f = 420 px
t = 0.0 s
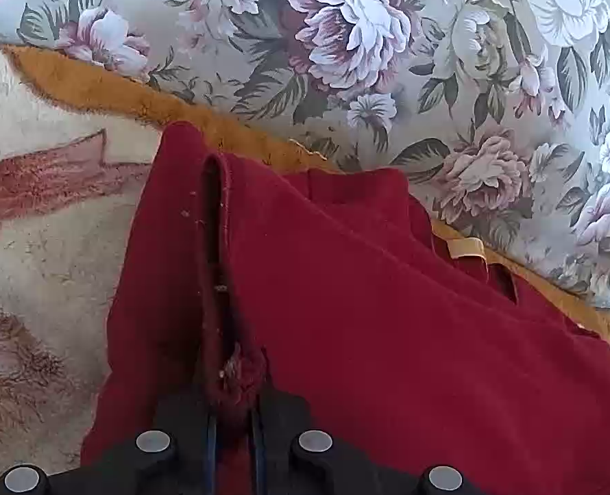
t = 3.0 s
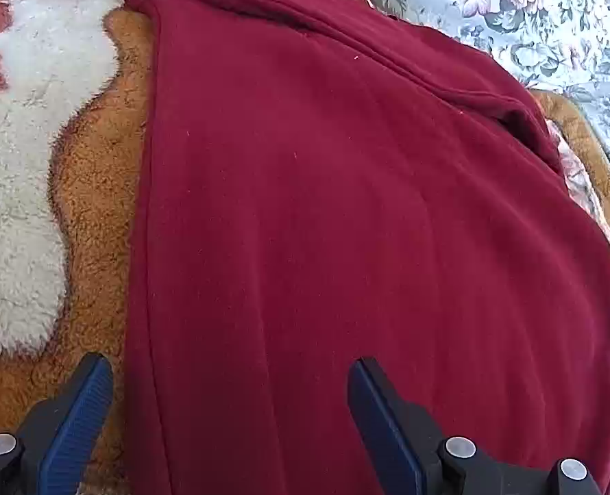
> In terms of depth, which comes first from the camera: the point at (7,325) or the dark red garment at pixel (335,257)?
the point at (7,325)
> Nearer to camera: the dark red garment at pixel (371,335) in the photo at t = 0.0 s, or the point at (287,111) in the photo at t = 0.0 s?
the dark red garment at pixel (371,335) in the photo at t = 0.0 s
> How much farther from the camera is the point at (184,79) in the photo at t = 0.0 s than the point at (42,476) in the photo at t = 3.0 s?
17.6 cm
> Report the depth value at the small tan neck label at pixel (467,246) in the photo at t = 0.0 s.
28.5 cm
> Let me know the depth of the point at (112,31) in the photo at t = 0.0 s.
20.6 cm
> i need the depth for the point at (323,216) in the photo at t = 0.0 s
15.6 cm
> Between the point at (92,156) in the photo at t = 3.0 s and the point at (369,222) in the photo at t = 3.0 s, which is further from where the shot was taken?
the point at (369,222) in the photo at t = 3.0 s
